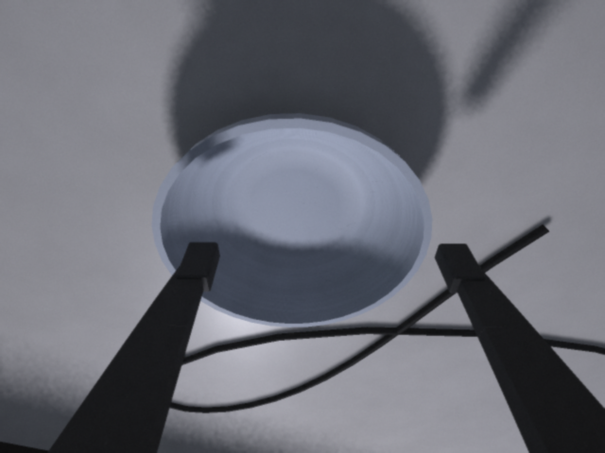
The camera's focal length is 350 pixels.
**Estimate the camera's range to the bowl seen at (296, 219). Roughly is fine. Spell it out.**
Sixteen centimetres

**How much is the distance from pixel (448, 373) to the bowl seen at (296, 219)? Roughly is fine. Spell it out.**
Nineteen centimetres

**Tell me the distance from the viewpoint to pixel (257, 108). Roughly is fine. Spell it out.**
Thirteen centimetres

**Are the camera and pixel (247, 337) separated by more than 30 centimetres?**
No

